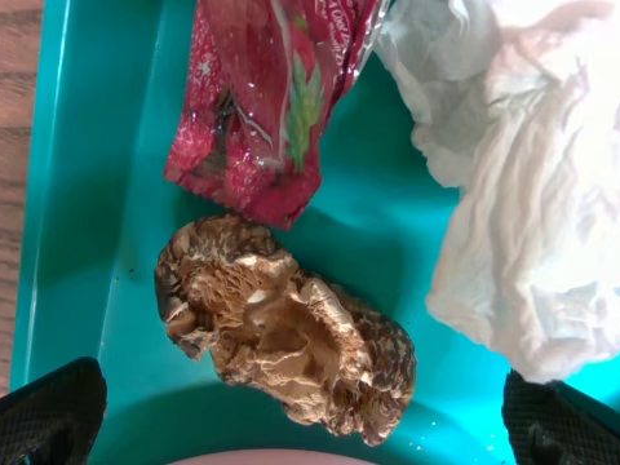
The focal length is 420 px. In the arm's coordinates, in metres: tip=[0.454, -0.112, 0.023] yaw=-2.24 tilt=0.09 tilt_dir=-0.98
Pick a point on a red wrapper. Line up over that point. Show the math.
Red wrapper: pixel (248, 131)
Going straight down, the gripper lands at: (301, 382)
Gap right in the image ≈ -0.011 m
Gap up in the image ≈ 0.055 m
Image right, in the arm's axes = (cos(yaw), sin(yaw)) = (cos(-2.24), sin(-2.24)) = (-0.620, -0.784)
Image up, in the arm's axes = (-sin(yaw), cos(yaw)) = (0.784, -0.620)
Move = gap right × image right + gap up × image up = -0.011 × (-0.620, -0.784) + 0.055 × (0.784, -0.620) = (0.050, -0.025) m
New position = tip + move = (0.454, -0.112) + (0.050, -0.025) = (0.504, -0.137) m
Length of the move = √(0.050² + (-0.025)²) = 0.056 m
Lined up to begin with (within 0.02 m)? 0.056 ≥ 0.02, so no
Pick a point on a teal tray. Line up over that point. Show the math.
Teal tray: pixel (107, 212)
Going straight down, the gripper lands at: (301, 382)
Gap right in the image ≈ -0.048 m
Gap up in the image ≈ 0.033 m
Image right, in the arm's axes = (cos(yaw), sin(yaw)) = (cos(-2.24), sin(-2.24)) = (-0.620, -0.784)
Image up, in the arm's axes = (-sin(yaw), cos(yaw)) = (0.784, -0.620)
Move = gap right × image right + gap up × image up = -0.048 × (-0.620, -0.784) + 0.033 × (0.784, -0.620) = (0.056, 0.017) m
New position = tip + move = (0.454, -0.112) + (0.056, 0.017) = (0.510, -0.095) m
Length of the move = √(0.056² + 0.017²) = 0.059 m
Lined up to begin with (within 0.02 m)? 0.059 ≥ 0.02, so no
